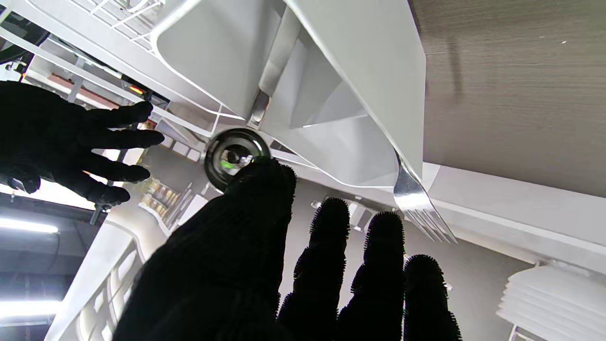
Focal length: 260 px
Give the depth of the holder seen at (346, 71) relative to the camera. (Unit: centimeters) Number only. 7.6
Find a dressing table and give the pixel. dressing table not found
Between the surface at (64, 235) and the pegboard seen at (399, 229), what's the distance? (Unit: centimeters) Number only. not in this picture
